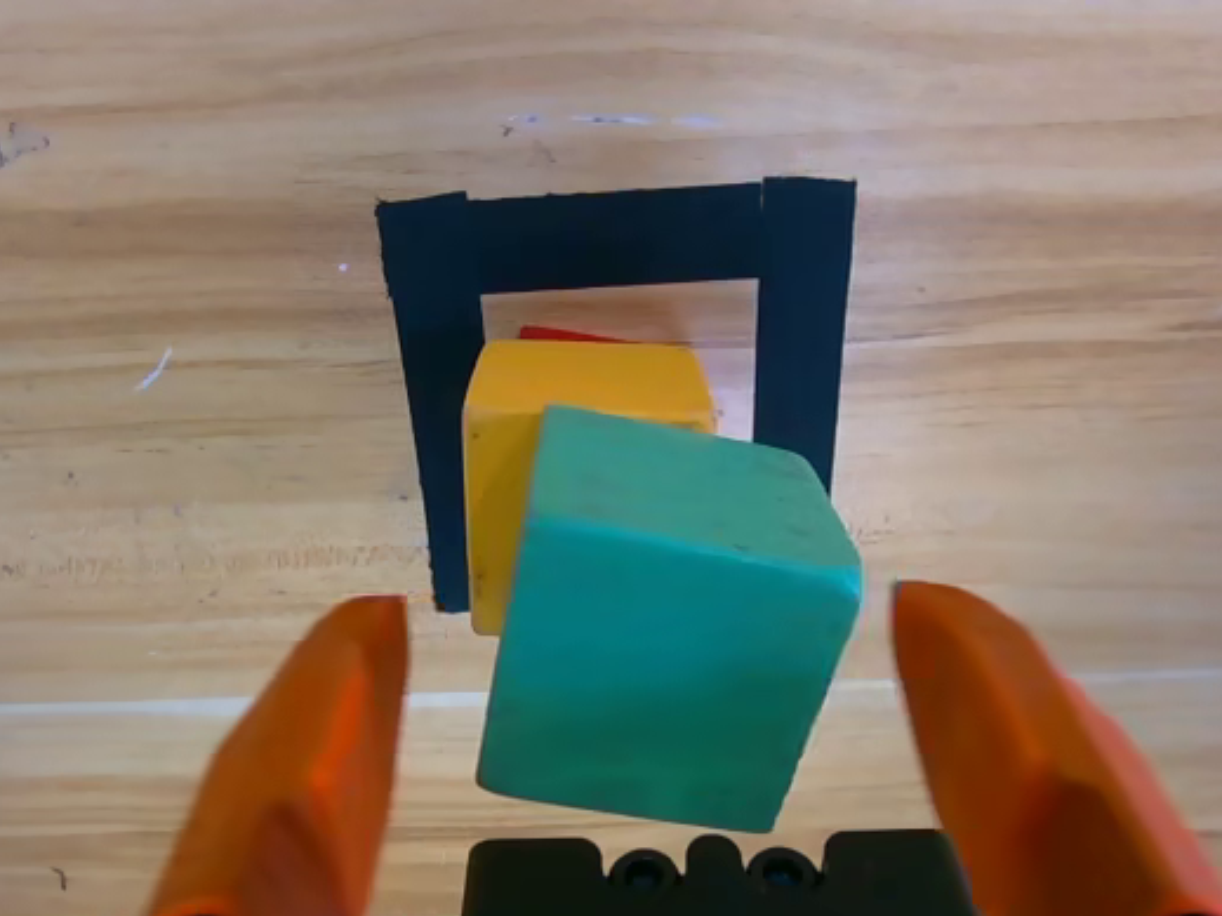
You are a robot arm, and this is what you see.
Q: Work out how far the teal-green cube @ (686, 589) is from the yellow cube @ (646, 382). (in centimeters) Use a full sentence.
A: The 3D distance between the teal-green cube @ (686, 589) and the yellow cube @ (646, 382) comes to 5.6 cm.
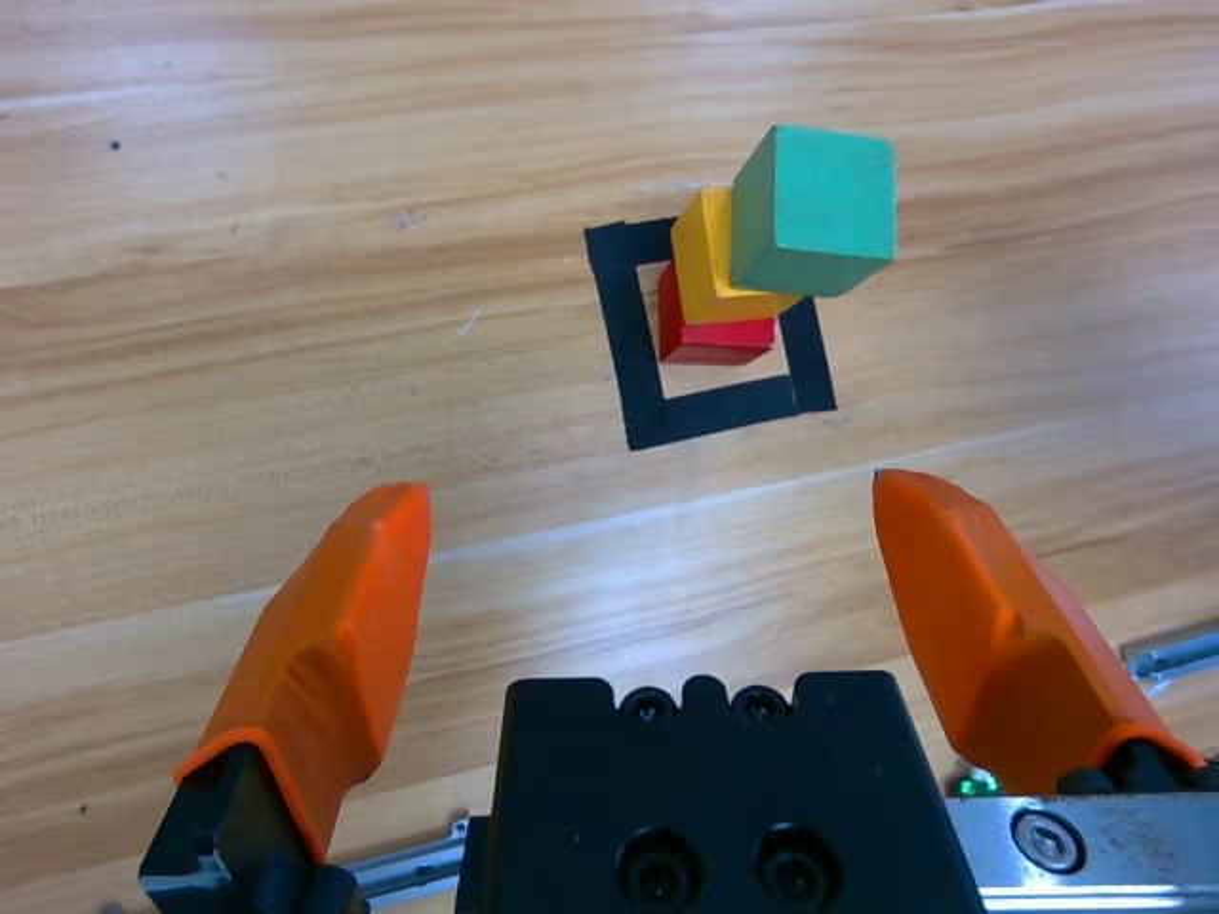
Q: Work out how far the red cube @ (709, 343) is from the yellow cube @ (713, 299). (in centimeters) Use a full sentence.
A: The 3D distance between the red cube @ (709, 343) and the yellow cube @ (713, 299) comes to 3.7 cm.
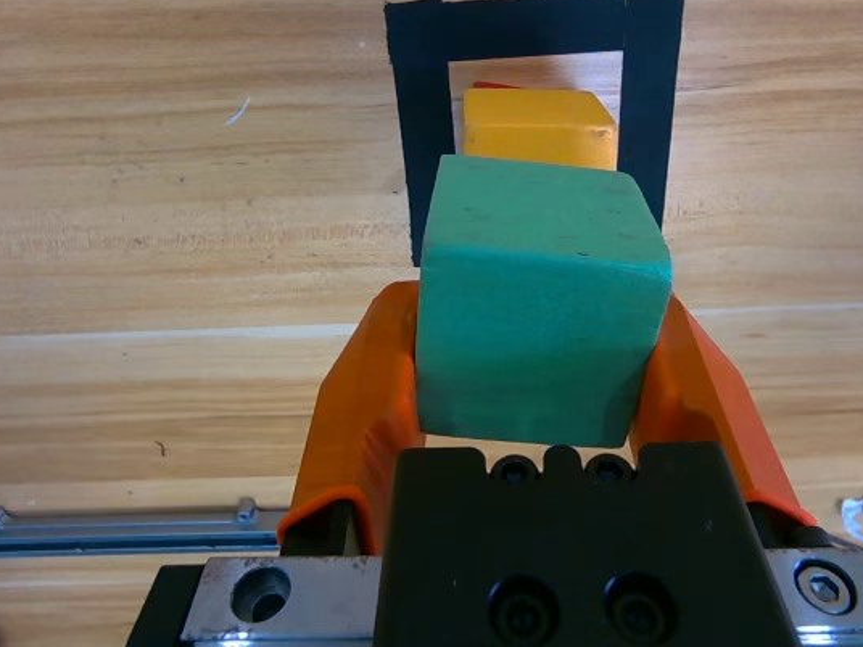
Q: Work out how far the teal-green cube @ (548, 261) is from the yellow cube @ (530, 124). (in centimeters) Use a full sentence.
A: The 3D distance between the teal-green cube @ (548, 261) and the yellow cube @ (530, 124) comes to 6.5 cm.
